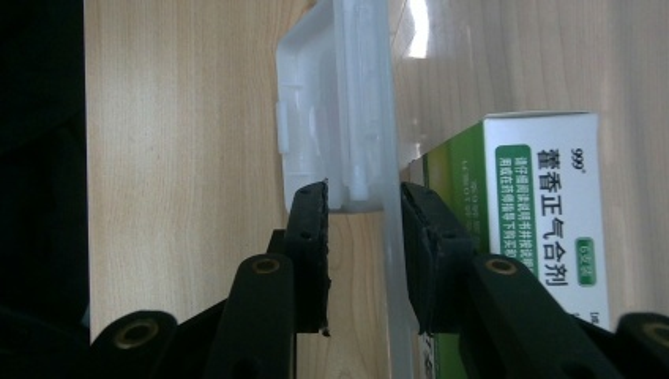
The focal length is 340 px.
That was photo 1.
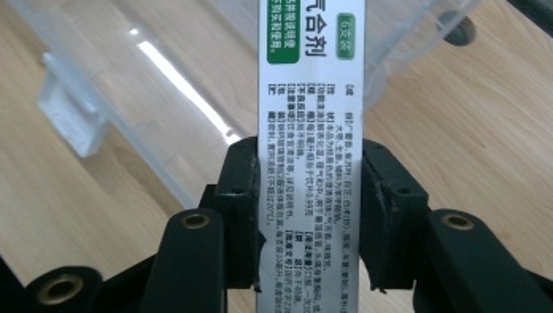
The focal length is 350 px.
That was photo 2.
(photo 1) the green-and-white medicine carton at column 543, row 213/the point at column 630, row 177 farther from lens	point at column 630, row 177
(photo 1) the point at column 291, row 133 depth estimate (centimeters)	17.5
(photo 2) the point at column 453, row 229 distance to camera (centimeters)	6.8
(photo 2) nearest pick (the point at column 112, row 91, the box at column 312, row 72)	box at column 312, row 72
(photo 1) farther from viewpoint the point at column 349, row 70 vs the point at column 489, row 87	point at column 489, row 87
